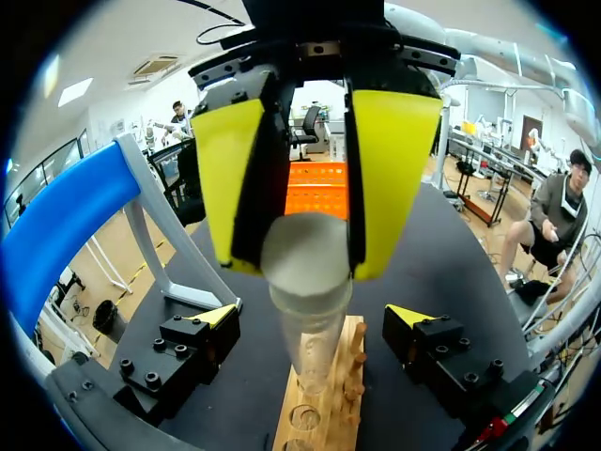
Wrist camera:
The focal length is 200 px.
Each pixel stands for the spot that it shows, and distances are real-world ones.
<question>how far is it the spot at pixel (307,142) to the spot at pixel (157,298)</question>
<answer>Somewhere around 2750 millimeters.</answer>
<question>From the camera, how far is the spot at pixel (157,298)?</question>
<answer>I'd say 280 millimeters.</answer>
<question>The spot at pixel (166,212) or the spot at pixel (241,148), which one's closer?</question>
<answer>The spot at pixel (241,148), it seems.</answer>
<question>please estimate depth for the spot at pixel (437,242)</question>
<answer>Depth: 359 millimeters.</answer>
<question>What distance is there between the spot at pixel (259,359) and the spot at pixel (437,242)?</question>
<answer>Just about 389 millimeters.</answer>
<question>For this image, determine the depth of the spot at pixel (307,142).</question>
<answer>Somewhere near 2613 millimeters.</answer>
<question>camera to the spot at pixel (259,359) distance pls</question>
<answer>The camera is 212 millimeters from the spot at pixel (259,359).</answer>
